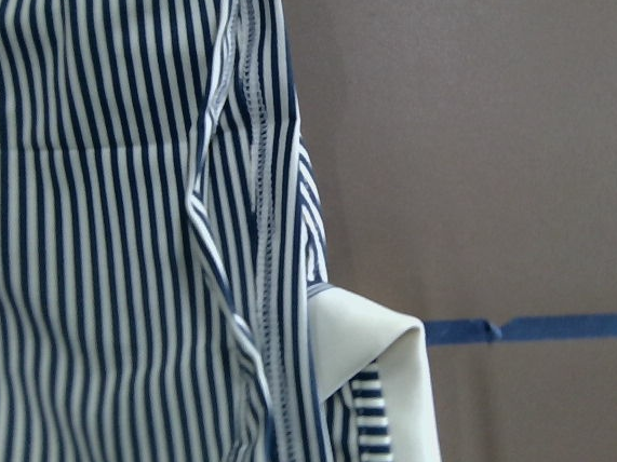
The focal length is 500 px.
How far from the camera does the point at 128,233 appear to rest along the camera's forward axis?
199mm

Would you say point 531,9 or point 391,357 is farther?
point 531,9

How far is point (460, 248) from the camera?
20.7 centimetres

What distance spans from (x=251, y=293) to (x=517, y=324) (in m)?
0.109

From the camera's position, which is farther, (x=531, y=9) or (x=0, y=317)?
(x=531, y=9)

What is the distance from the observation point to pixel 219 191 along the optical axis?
0.662 feet

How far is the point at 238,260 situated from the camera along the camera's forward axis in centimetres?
19.8

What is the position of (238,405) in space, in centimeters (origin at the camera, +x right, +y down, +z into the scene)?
(-2.7, 6.7, 19.4)

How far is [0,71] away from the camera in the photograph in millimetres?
207

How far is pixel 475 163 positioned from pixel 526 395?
0.097 meters

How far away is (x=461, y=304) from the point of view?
8.05 inches

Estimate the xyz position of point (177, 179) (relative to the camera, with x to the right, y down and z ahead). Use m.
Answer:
(-0.052, -0.021, 0.201)

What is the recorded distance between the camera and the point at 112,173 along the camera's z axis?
0.658ft

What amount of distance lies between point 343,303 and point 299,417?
0.045m

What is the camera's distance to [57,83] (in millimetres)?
204

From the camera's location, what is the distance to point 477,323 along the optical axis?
20.4cm

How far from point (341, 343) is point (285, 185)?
6.4 centimetres

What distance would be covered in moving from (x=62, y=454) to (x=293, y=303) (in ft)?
0.345

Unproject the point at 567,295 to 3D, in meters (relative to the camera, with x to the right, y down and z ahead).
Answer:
(0.107, 0.027, 0.205)

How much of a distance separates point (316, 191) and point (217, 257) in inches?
1.86
